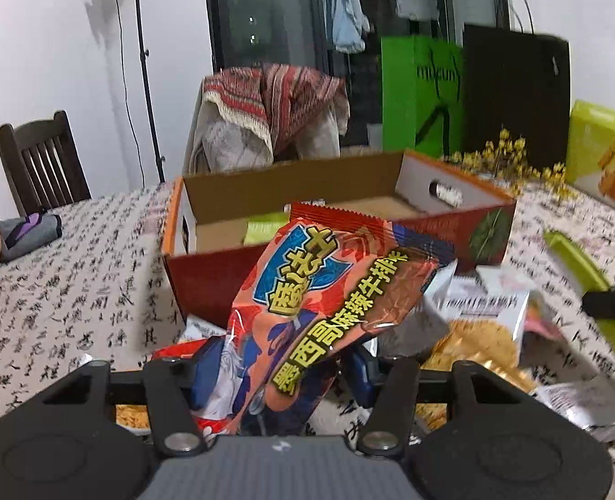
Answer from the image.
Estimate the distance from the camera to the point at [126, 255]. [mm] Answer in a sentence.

The camera's distance to the point at [126, 255] comes out to 376 mm.

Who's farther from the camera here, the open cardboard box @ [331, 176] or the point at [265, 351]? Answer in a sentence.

Of the pair the open cardboard box @ [331, 176] and the point at [265, 351], the one farther out is the open cardboard box @ [331, 176].

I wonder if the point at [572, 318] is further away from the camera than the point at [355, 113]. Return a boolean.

false

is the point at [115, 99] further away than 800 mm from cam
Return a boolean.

true

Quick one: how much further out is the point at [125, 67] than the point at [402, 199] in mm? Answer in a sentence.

With the point at [402, 199] set to zero depth, the point at [125, 67] sits at 847 mm.

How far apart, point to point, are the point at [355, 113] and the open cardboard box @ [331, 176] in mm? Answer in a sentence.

Going straight from the point at [355, 113] to the open cardboard box @ [331, 176] covers 3280 mm.

